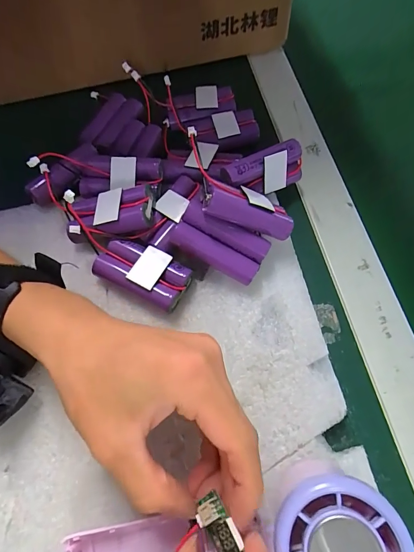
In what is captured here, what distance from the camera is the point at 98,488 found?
0.20 meters

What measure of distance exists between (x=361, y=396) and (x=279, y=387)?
0.06m

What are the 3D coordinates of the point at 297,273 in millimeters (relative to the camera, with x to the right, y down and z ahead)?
(68, -2, 257)

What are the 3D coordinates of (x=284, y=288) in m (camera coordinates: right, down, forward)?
(0.058, 0.009, 0.252)

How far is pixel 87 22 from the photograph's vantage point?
0.914 ft

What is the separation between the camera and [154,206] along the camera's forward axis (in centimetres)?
26.4

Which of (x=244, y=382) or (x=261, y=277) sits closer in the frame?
(x=244, y=382)

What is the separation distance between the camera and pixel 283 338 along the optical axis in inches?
9.36

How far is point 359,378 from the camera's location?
23.4cm

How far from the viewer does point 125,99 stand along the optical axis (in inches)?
13.35

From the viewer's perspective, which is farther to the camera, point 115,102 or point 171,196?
point 115,102

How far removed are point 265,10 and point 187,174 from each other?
21.1 cm

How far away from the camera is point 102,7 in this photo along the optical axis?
0.25m

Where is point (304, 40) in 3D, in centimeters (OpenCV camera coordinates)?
(18.0, -43.3, 62.7)

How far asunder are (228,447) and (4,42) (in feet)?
1.30

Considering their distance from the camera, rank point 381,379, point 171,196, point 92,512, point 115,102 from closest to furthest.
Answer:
point 92,512 → point 381,379 → point 171,196 → point 115,102

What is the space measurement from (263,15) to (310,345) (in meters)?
0.34

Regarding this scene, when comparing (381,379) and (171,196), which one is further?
(171,196)

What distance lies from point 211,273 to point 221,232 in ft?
0.11

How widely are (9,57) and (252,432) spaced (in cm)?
41.6

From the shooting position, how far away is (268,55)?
1.258 feet

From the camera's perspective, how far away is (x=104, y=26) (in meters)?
0.29

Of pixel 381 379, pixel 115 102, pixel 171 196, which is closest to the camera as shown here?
pixel 381 379
